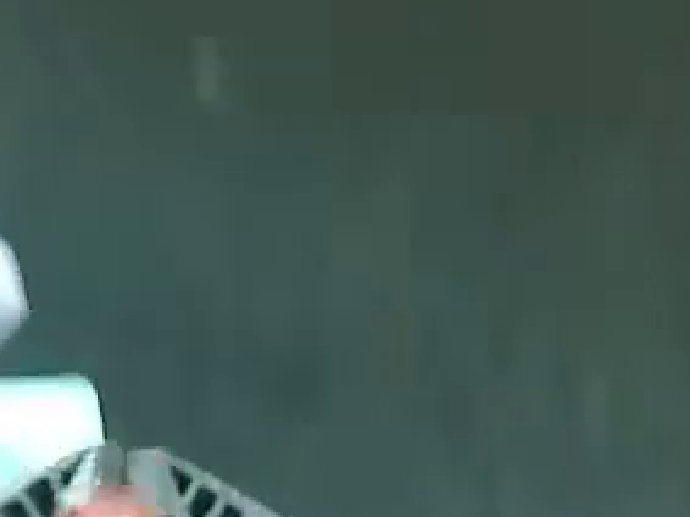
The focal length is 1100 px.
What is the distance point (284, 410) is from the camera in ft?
0.876

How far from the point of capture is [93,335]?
0.281 m

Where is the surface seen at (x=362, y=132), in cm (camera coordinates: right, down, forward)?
(0.5, -3.5, 31.0)

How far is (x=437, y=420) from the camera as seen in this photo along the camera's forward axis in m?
0.262

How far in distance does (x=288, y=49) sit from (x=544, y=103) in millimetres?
75

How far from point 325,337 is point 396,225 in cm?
3.7

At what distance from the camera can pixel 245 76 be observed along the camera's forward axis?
325 millimetres

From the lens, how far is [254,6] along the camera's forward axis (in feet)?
1.113

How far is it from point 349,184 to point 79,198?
0.251 ft

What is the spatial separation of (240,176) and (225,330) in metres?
0.049

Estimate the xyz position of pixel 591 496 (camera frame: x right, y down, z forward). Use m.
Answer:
(0.054, 0.053, 0.250)

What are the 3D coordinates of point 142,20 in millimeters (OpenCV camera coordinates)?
(-63, -74, 341)

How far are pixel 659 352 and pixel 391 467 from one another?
0.068 meters

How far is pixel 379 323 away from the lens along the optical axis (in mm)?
278

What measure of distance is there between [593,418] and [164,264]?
115 millimetres

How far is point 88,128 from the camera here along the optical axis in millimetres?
320

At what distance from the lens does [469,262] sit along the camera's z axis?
0.934ft

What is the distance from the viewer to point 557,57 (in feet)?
1.039
